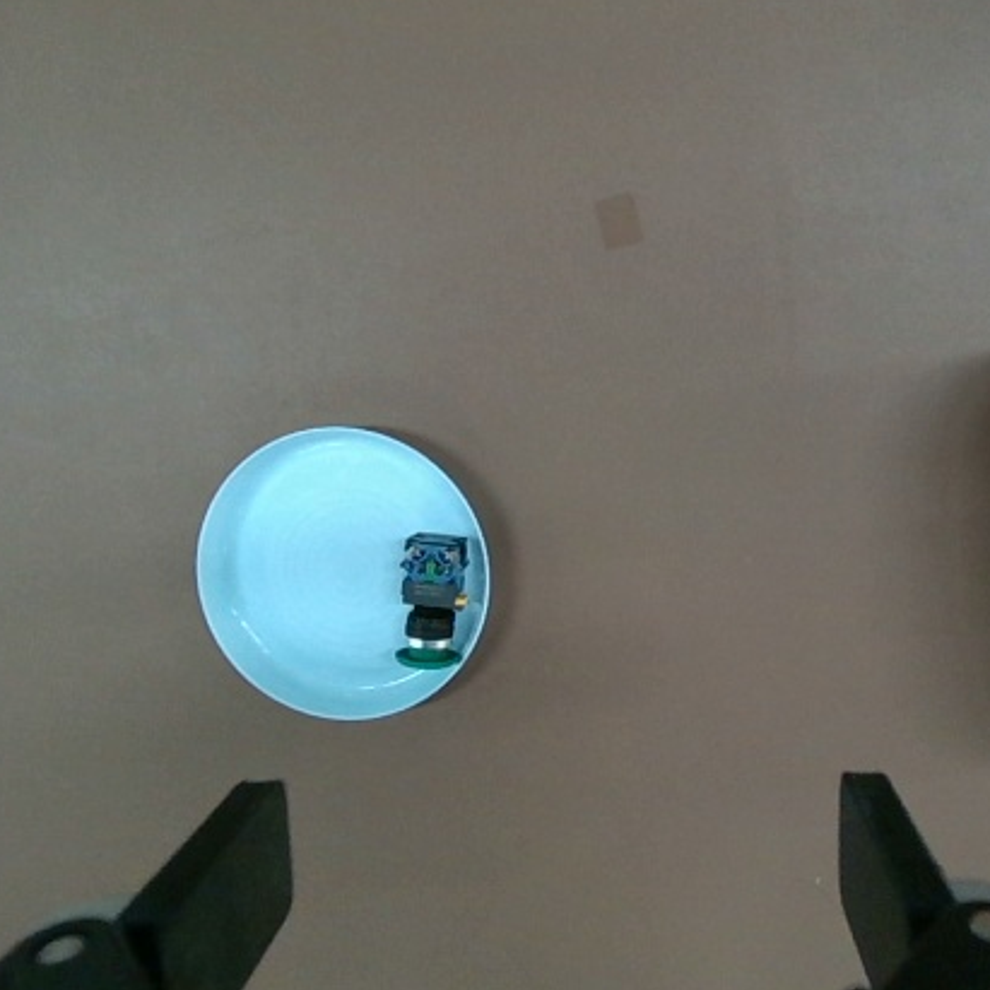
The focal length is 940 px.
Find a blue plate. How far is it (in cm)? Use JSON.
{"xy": [309, 526], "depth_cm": 58.6}
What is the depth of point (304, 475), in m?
0.58
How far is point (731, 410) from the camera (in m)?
0.56
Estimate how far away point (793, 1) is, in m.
0.54
